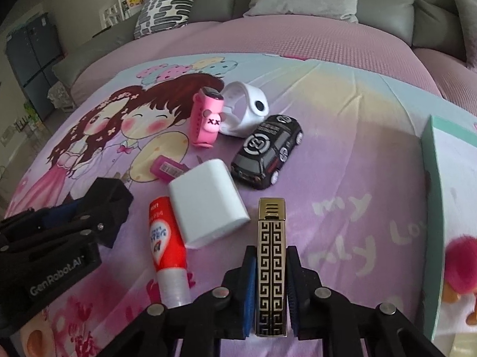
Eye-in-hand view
> Considering the gripper fingers open to 2 centimetres, is the black toy car narrow enough to fit between them? Yes or no?
no
> How must the white charger at (207, 204) translate in the camera frame (left/right, up/down, forward/back) to arrive where the black toy car at (265, 151) is? [centimeters]
right: 3.2 centimetres / up: 3.5 centimetres / forward: 2.5 centimetres
